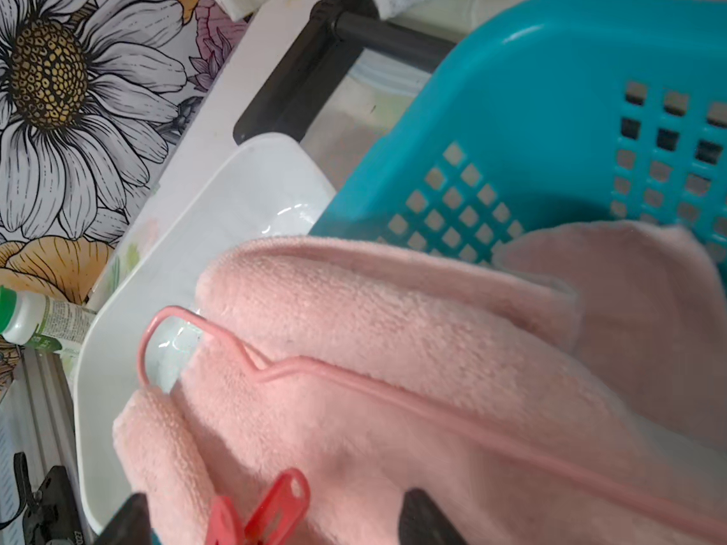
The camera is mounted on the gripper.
Q1. Say which is more distant from the camera: the red clothespin at 249,539 or the point at 463,127.
A1. the point at 463,127

Q2. Say which is more distant from the camera: the point at 467,393 or the point at 411,288.
A2. the point at 411,288

Q3. Say which is more distant from the camera: the point at 213,104 or the point at 259,303.
A3. the point at 213,104

